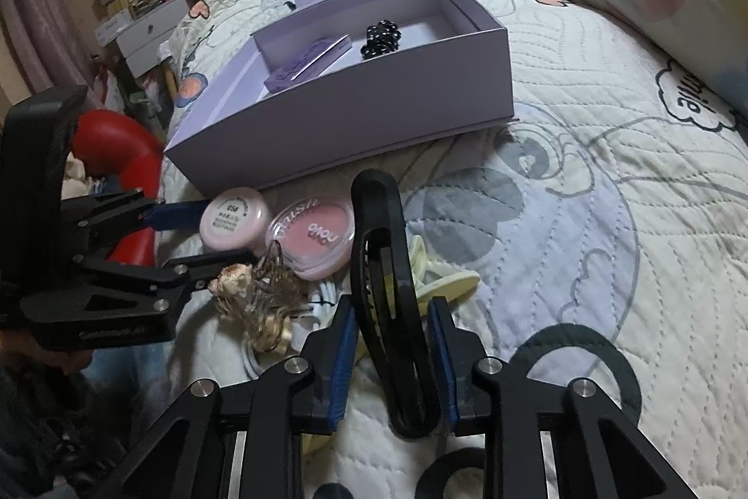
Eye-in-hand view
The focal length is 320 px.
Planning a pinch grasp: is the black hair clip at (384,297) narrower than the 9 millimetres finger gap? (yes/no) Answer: No.
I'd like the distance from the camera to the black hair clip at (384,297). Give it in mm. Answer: ~116 millimetres.
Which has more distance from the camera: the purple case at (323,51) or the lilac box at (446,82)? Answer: The purple case.
